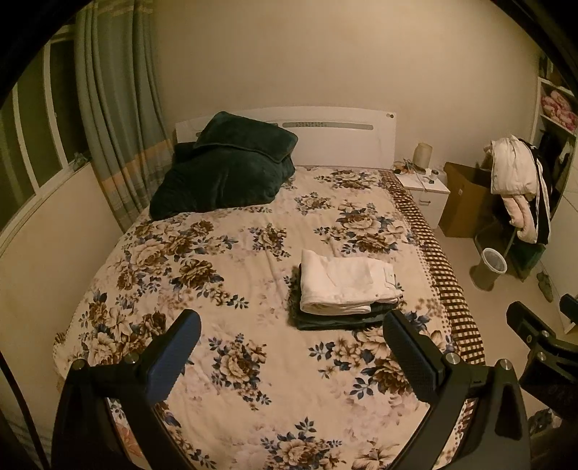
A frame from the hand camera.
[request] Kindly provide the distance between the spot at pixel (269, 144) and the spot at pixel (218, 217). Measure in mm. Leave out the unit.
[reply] 619
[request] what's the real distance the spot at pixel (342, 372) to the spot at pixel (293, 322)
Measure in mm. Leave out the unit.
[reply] 233
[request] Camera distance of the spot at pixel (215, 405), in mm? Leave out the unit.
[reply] 491
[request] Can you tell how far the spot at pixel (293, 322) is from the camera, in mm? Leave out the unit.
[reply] 702
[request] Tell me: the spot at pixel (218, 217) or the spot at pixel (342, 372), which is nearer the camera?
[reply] spot at pixel (342, 372)
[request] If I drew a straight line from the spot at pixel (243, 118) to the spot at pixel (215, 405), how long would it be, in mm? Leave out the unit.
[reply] 1722
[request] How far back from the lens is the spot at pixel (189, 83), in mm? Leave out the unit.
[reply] 1331
